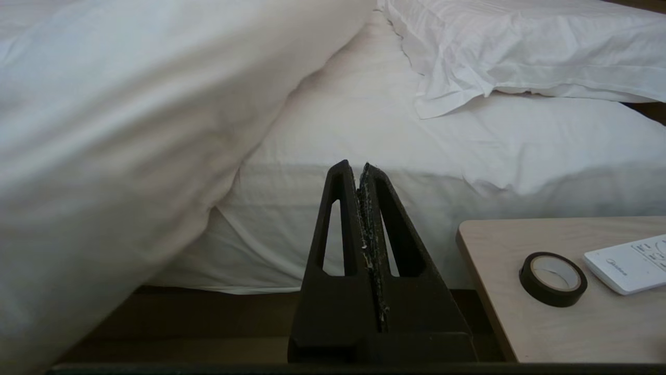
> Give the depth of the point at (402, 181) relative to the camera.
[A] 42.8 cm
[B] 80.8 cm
[A]
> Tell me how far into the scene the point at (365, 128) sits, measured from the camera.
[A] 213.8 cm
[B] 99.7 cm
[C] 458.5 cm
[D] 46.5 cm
[D]
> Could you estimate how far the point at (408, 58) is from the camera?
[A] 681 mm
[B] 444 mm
[A]
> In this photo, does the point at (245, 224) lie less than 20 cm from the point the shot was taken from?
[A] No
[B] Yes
[A]
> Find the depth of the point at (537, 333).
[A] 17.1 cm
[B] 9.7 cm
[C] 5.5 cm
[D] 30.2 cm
[D]
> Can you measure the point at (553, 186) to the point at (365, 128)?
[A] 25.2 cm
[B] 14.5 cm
[A]
